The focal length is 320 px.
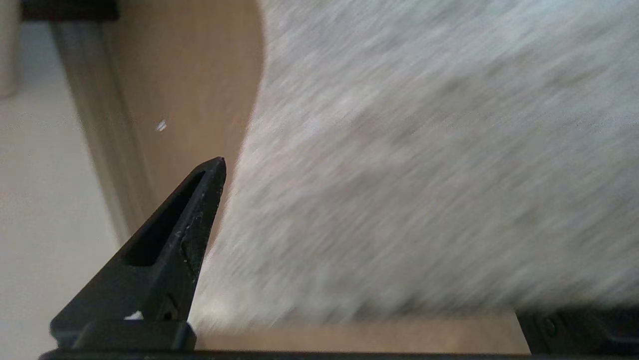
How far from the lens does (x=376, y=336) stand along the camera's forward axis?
0.869 ft

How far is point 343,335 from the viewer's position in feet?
0.984

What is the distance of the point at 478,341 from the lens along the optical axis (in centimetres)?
19.8
